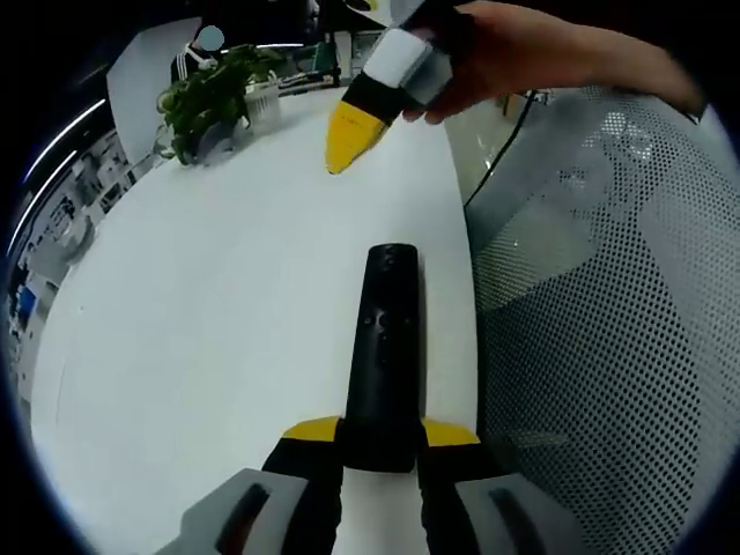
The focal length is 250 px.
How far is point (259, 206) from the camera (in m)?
0.254
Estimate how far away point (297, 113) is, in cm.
56.4
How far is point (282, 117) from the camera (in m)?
0.559
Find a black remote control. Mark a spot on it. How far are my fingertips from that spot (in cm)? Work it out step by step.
Where the fingertips would meet: at (378, 391), depth ≈ 12.4 cm
Black remote control: at (378, 433), depth ≈ 10.3 cm
Ahead = object depth - fingertip depth = 10.3 - 12.4 = -2.1 cm
Right of the fingertips ≈ 0.1 cm
Down from the fingertips ≈ 1.4 cm
Distance = sqrt(ahead^2 + right^2 + down^2) = sqrt((-2.1)^2 + 0.1^2 + 1.4^2) = 2.5 cm
